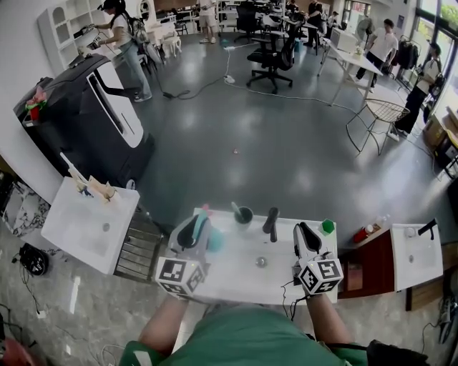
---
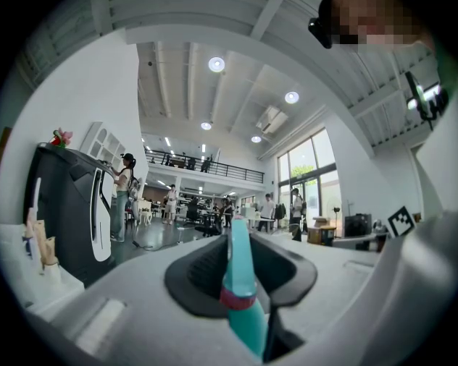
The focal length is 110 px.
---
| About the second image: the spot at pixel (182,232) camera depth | 292 centimeters |
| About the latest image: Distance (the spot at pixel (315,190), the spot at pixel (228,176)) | 418 centimeters |
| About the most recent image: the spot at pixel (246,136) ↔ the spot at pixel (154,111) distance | 571 centimeters |
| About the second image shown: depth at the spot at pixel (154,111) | 489 centimeters |
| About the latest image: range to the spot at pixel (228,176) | 589 centimeters |
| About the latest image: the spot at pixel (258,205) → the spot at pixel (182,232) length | 482 centimeters |
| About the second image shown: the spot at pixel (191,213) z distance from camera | 409 centimeters |
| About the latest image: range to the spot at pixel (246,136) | 649 centimeters |
